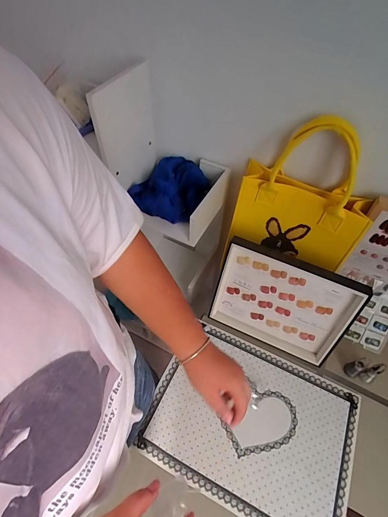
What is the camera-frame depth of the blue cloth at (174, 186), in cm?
68.0
